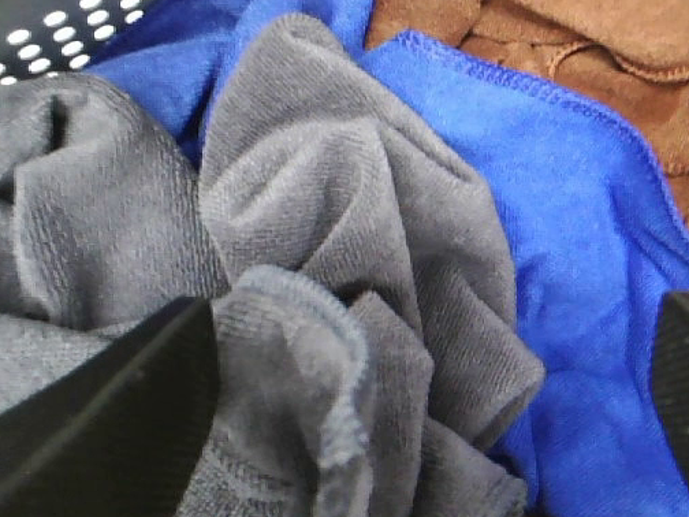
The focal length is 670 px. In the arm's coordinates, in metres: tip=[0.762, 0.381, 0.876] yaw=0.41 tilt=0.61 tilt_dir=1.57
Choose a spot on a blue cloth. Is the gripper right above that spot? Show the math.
Blue cloth: at (602, 242)
Spot straight below the gripper: (372, 327)
Error right in the picture: about 0.090 m
Error up in the picture: about 0.027 m
Picture right, in the arm's axes = (cos(yaw), sin(yaw)) = (cos(0.41), sin(0.41)) = (0.917, 0.399)
Picture up, in the arm's axes = (-sin(yaw), cos(yaw)) = (-0.399, 0.917)
Move = error right * picture right + error up * picture up = 0.090 * (0.917, 0.399) + 0.027 * (-0.399, 0.917) = (0.072, 0.061) m
Target = tip + move = (0.762, 0.381) + (0.072, 0.061) = (0.834, 0.442) m
Length of the move = sqrt(0.072^2 + 0.061^2) = 0.094 m
Lined up (within 0.02 m)? 0.094 >= 0.02, so no
